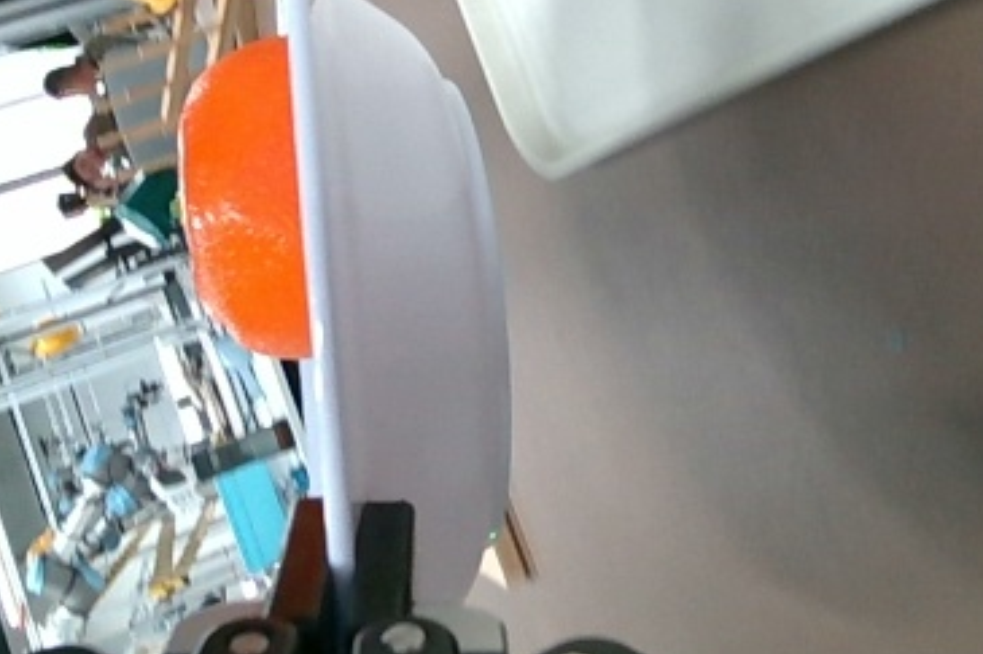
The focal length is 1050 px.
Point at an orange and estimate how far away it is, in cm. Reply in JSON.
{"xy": [235, 127], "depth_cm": 20.4}
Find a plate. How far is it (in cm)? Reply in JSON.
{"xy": [408, 405], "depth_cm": 16.7}
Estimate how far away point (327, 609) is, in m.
0.13
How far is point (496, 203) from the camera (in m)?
0.51
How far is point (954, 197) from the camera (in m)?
0.23
